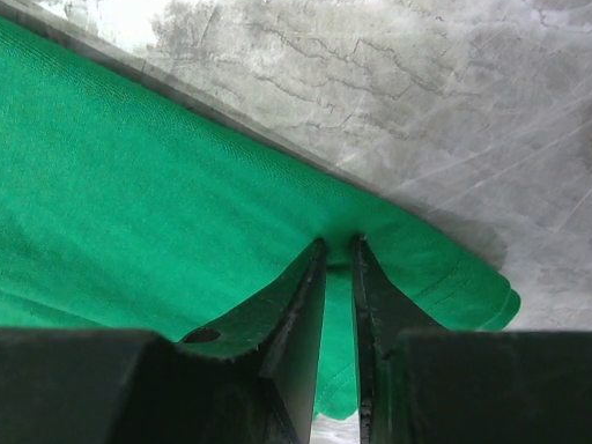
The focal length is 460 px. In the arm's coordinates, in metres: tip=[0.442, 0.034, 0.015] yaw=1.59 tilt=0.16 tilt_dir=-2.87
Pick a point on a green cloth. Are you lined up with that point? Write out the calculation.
Green cloth: pixel (127, 211)
Spot straight below the gripper: (337, 250)
Error right in the picture ≈ -0.066 m
Error up in the picture ≈ 0.014 m
Picture right, in the arm's axes = (cos(yaw), sin(yaw)) = (cos(1.59), sin(1.59)) = (-0.019, 1.000)
Picture up, in the arm's axes = (-sin(yaw), cos(yaw)) = (-1.000, -0.019)
Move = error right * picture right + error up * picture up = -0.066 * (-0.019, 1.000) + 0.014 * (-1.000, -0.019) = (-0.013, -0.066) m
New position = tip + move = (0.442, 0.034) + (-0.013, -0.066) = (0.429, -0.032) m
Distance to move = sqrt((-0.013)^2 + (-0.066)^2) = 0.067 m
Lined up (within 0.02 m)? 0.067 >= 0.02, so no
